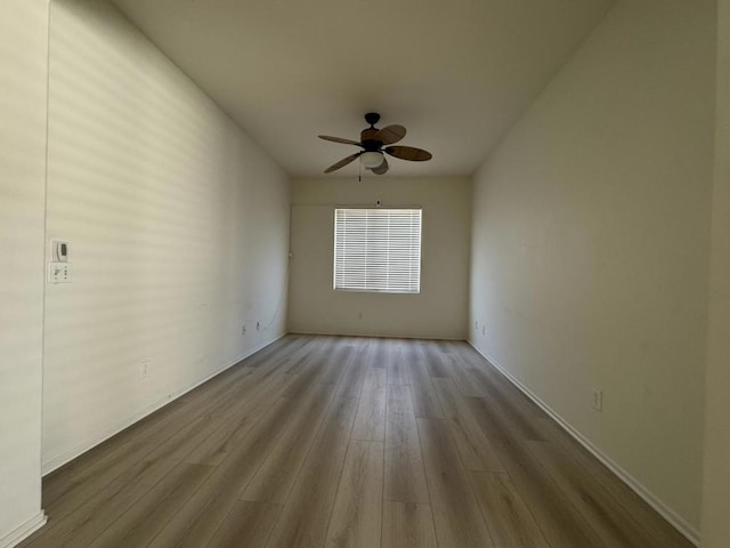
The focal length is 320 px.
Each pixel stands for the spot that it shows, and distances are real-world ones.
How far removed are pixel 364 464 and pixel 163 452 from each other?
3.83ft

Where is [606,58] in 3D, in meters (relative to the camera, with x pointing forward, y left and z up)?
(1.96, -1.46, 1.30)

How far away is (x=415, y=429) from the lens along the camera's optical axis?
2236mm

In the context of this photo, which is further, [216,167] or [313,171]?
[313,171]

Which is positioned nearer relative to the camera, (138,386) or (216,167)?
(138,386)

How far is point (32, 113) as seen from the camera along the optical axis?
4.23ft

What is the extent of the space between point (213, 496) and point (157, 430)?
2.89 feet

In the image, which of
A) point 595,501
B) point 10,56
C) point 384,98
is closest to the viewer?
point 10,56

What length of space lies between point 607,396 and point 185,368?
3.09 metres

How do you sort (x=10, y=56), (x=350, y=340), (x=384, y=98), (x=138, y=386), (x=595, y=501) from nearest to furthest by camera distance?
(x=10, y=56) → (x=595, y=501) → (x=138, y=386) → (x=384, y=98) → (x=350, y=340)

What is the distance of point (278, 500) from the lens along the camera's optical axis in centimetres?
150

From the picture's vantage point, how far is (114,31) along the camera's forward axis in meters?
2.04

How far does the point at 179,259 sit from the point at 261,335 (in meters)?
2.08

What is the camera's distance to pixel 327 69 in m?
2.59

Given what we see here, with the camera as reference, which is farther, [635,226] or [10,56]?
[635,226]

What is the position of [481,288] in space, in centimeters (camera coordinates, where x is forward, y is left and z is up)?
(462, -167, -20)

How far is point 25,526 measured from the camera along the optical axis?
126 cm

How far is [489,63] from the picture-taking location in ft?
8.14

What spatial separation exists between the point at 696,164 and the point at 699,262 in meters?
0.41

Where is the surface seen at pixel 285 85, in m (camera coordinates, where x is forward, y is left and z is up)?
(2.84, 0.70, 1.66)

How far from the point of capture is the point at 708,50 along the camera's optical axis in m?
1.31

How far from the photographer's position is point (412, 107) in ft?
10.4

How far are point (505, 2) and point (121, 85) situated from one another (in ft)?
8.06
